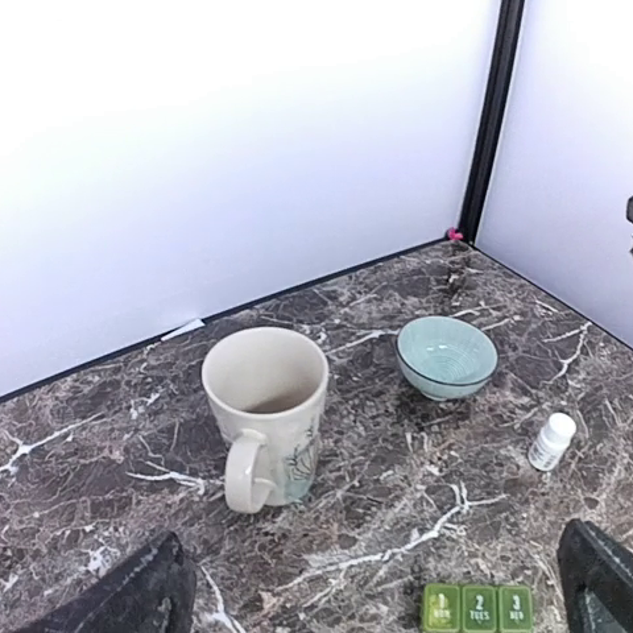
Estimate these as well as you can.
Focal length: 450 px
Does the white labelled bottle have to shift right or left so it's in the horizontal middle of the photo?
Answer:
left
If the robot picked up the ribbed bowl at [447, 356], which horizontal direction would it need to carry it to reach the white labelled bottle?
Answer:
right
Hey, quick question: would the ribbed bowl at [447, 356] be too wide for the gripper if the fingers open to 7 cm?
Answer:
yes
